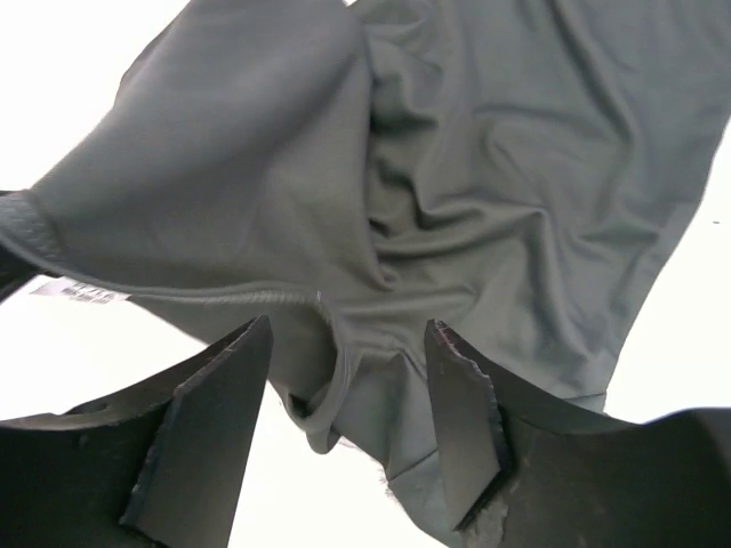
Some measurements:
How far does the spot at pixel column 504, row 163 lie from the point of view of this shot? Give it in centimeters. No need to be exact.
27
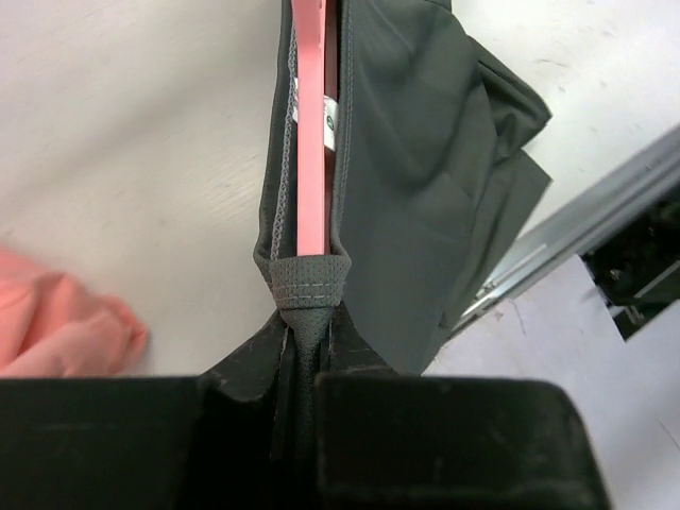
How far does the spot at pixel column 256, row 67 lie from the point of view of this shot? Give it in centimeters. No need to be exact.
39
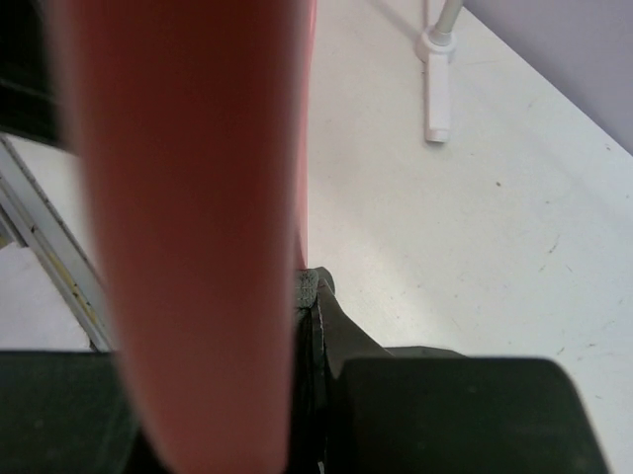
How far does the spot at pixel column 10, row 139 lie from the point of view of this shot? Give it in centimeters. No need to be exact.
48
